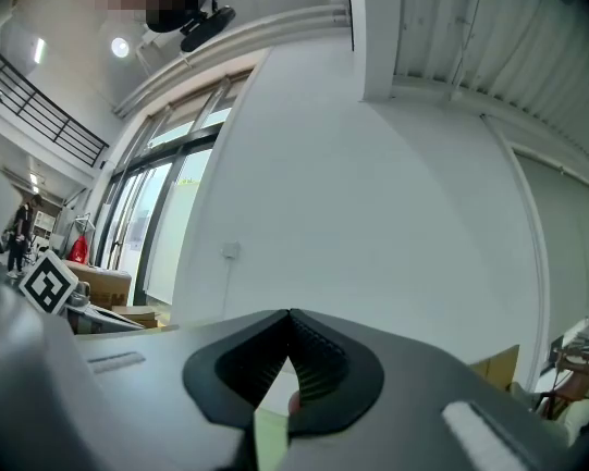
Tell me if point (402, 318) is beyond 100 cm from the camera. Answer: no
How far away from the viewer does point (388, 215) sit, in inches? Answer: 28.2 in
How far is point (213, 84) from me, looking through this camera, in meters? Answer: 2.336 m
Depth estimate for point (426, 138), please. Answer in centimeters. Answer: 76.8 cm
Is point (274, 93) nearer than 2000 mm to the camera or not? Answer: yes
